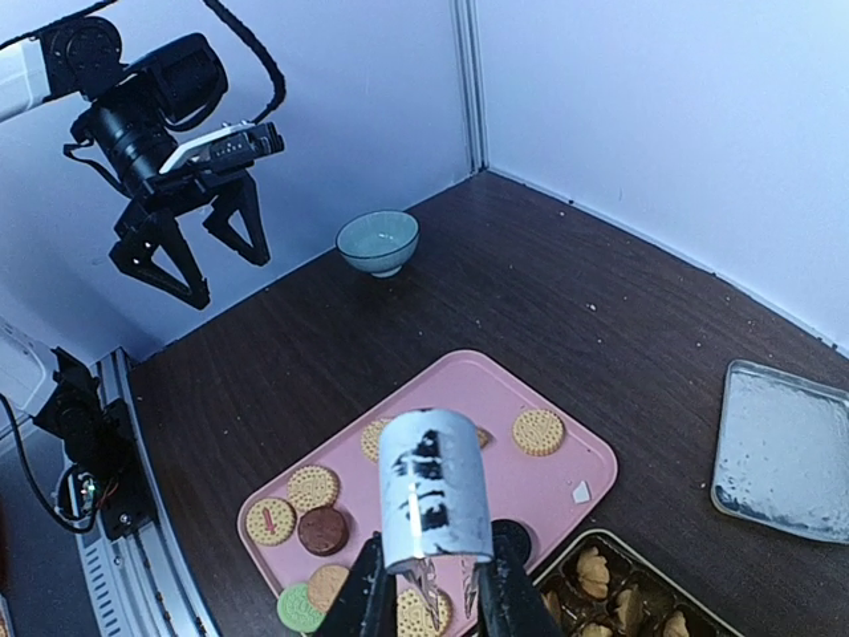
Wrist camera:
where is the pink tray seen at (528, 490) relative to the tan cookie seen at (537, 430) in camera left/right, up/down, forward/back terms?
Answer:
left by 1.4 centimeters, down by 4.6 centimeters and back by 3.2 centimeters
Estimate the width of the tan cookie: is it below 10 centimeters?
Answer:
yes
